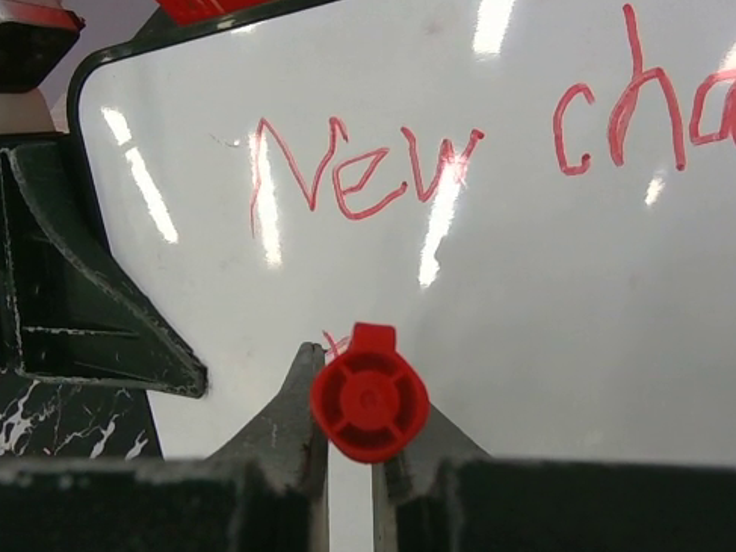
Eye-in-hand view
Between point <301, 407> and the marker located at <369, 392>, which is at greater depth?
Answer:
Point <301, 407>.
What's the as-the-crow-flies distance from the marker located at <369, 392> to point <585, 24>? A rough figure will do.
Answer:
Approximately 143 mm.
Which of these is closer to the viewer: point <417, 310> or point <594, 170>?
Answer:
Point <594, 170>.
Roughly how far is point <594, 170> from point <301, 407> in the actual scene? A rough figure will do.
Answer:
Approximately 124 mm.
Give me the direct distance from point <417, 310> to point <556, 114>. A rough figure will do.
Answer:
Approximately 78 mm.
